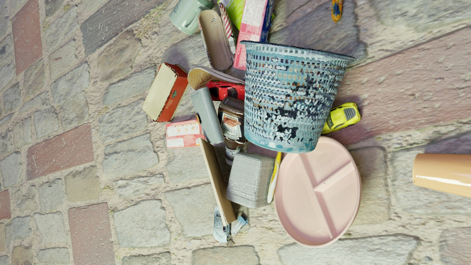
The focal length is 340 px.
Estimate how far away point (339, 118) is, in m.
0.698
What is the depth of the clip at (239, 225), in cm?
87.7
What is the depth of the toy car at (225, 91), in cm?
78.2
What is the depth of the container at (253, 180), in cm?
80.9
